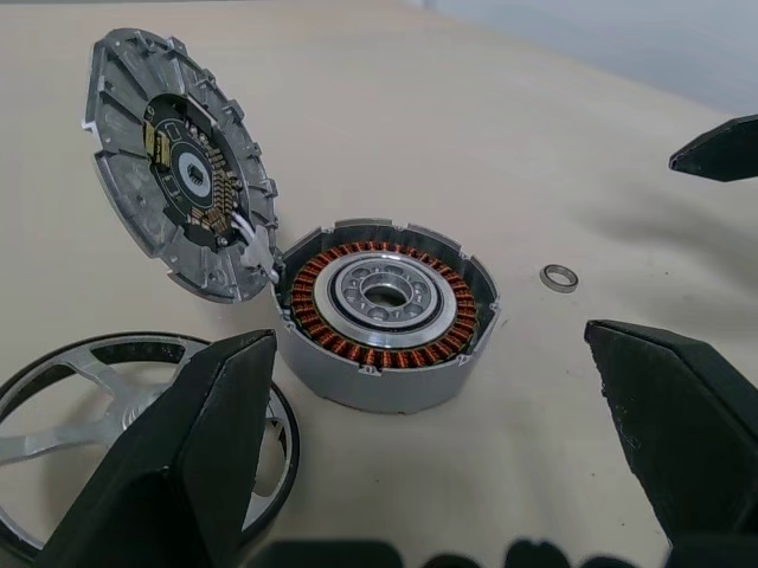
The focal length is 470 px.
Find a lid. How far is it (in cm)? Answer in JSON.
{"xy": [187, 186], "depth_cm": 14.8}
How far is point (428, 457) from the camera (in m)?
0.16
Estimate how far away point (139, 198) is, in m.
0.12
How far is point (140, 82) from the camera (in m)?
0.13
